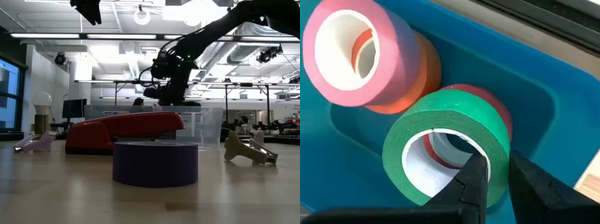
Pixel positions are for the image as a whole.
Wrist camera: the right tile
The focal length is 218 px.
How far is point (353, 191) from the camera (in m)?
0.145
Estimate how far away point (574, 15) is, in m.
0.125
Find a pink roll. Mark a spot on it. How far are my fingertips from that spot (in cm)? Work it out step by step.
Where the fingertips would meet: at (499, 157), depth ≈ 10.9 cm
Pink roll: at (347, 47), depth ≈ 12.6 cm
Forward = object depth - fingertip depth = 12.6 - 10.9 = 1.7 cm
Right of the fingertips ≈ -8.7 cm
Down from the fingertips ≈ -6.2 cm
Total distance = √(forward² + right² + down²) = √(1.7² + (-8.7)² + (-6.2)²) = 10.8 cm
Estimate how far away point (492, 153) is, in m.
0.099
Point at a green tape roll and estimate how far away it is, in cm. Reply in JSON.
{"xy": [448, 111], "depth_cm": 9.7}
